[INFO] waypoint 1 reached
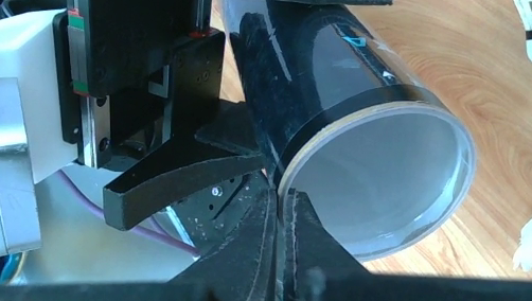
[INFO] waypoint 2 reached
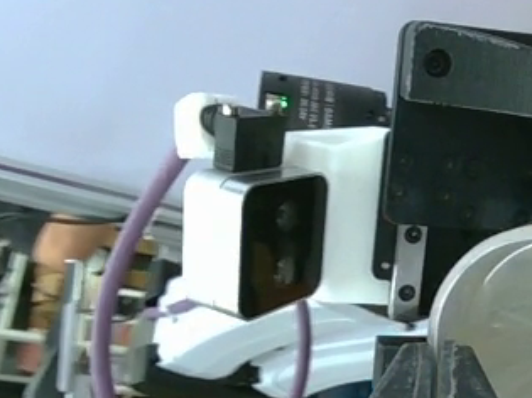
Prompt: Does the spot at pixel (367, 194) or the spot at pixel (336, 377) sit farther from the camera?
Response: The spot at pixel (336, 377)

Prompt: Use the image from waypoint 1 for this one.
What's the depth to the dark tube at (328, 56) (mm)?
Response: 157 mm

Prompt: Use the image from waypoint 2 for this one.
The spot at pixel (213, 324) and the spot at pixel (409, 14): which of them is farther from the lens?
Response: The spot at pixel (409, 14)

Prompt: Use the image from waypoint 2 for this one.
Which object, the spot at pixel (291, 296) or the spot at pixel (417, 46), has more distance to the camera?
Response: The spot at pixel (291, 296)

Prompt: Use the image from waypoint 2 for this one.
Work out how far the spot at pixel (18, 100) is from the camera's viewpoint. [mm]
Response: 723 mm

